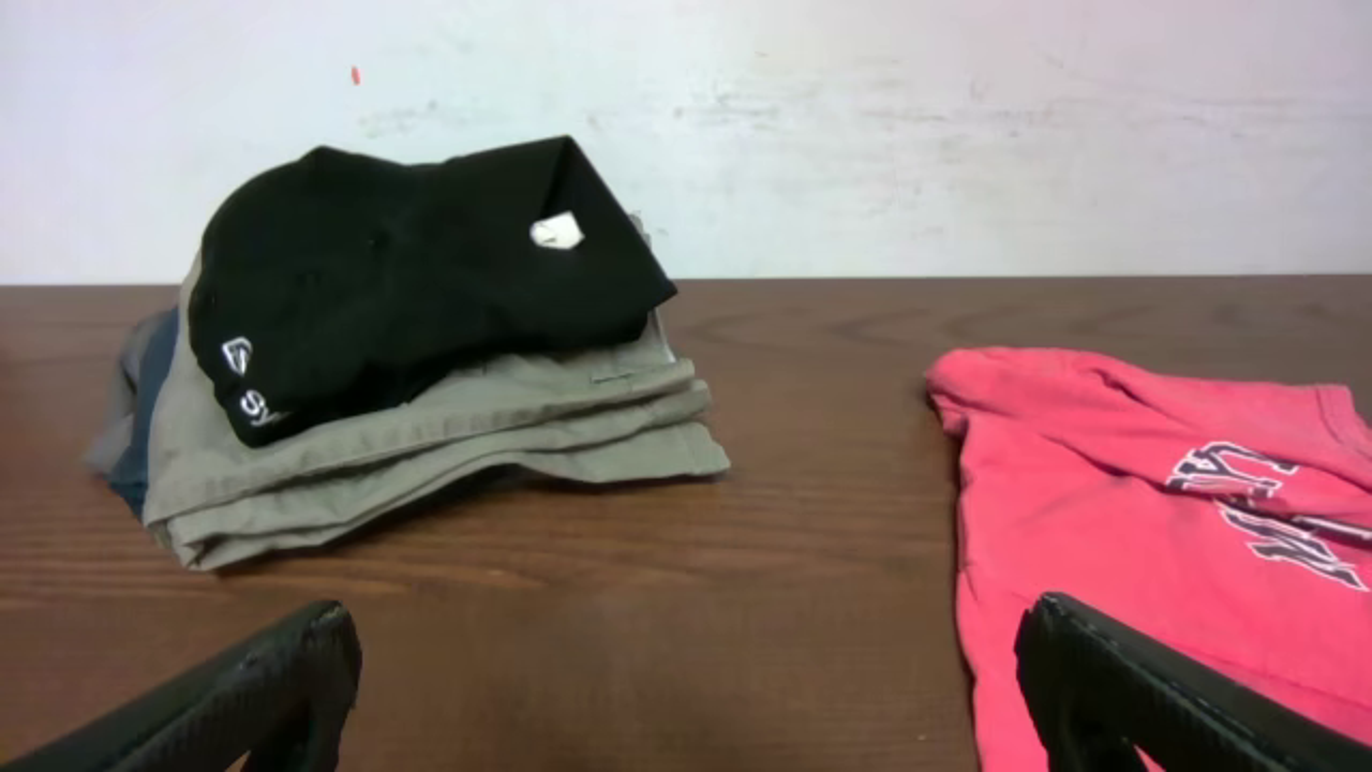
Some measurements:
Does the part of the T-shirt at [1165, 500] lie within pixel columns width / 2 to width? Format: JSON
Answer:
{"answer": "yes"}
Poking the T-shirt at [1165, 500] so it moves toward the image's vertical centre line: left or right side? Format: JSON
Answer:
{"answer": "right"}
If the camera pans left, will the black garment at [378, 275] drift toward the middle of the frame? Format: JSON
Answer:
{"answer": "yes"}
